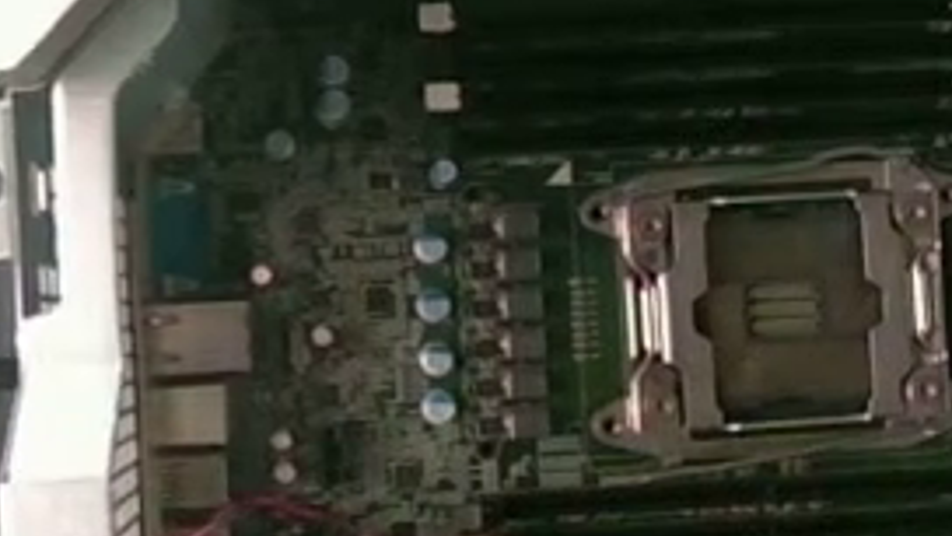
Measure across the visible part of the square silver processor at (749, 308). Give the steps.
Real size ~ 8.3 cm
Edge pixels: (629, 315), (943, 299)
Apparent size = sqrt((943 - 629)**2 + (315 - 299)**2) = 314 px
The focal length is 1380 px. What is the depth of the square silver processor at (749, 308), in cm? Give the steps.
Depth = focal length * real size / apparent size = 1380 * 8.3 / 314 = 36.5 cm
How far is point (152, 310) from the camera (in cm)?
33.1
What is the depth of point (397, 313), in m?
0.36
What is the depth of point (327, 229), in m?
0.36
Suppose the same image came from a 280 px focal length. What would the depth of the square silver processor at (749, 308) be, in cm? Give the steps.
Depth = focal length * real size / apparent size = 280 * 8.3 / 314 = 7.4 cm
